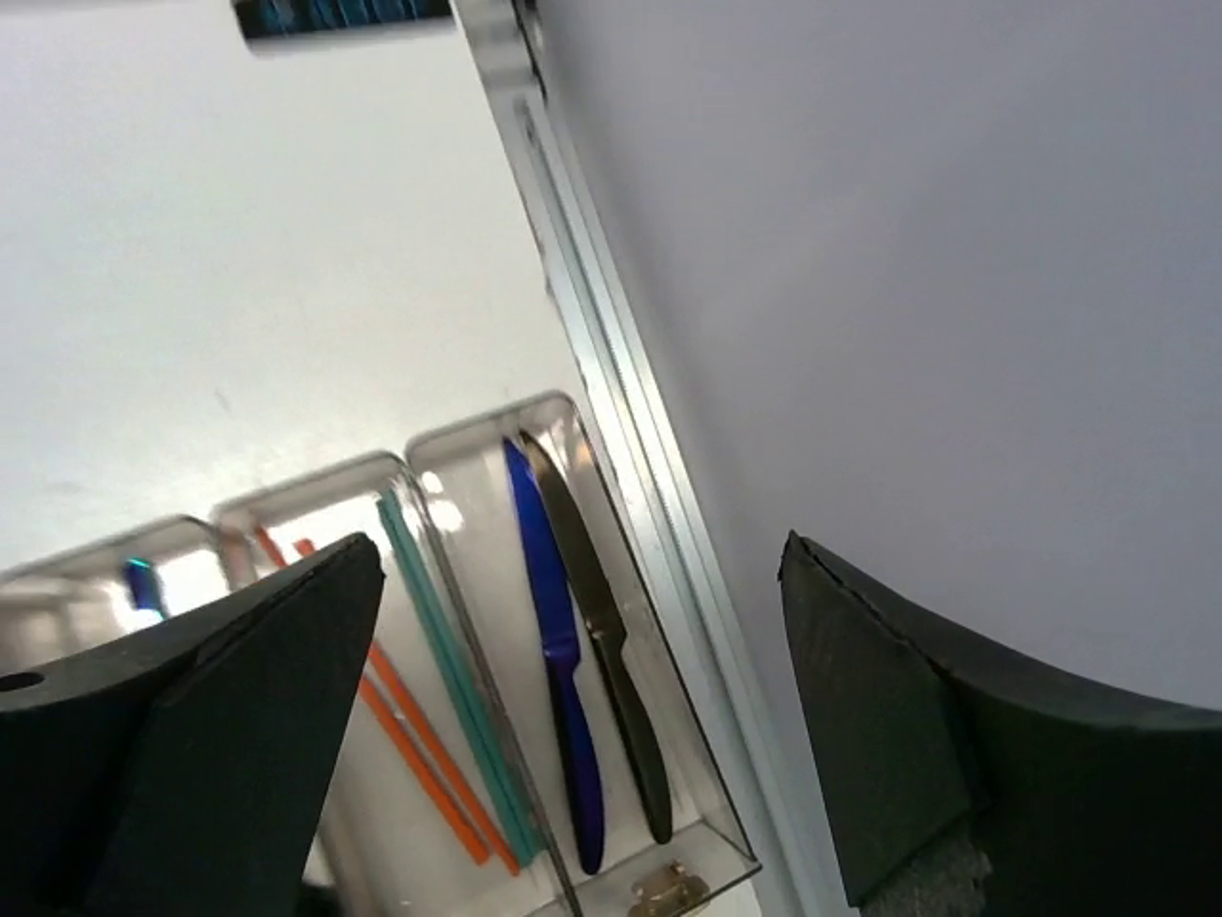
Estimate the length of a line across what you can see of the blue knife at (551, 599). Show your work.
True size ≈ 20.4 cm
Endpoints: (525, 455), (601, 865)
Size in pixels = sqrt((601 - 525)^2 + (865 - 455)^2) = 417 px
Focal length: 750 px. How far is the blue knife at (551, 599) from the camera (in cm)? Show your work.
Depth = focal length * true size / size in pixels = 750 * 20.4 / 417 = 36.7 cm
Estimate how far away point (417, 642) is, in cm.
35.9
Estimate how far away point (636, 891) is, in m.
0.349
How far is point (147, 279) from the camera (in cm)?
35.0
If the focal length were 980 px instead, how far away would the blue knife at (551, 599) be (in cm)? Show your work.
Depth = focal length * true size / size in pixels = 980 * 20.4 / 417 = 47.9 cm
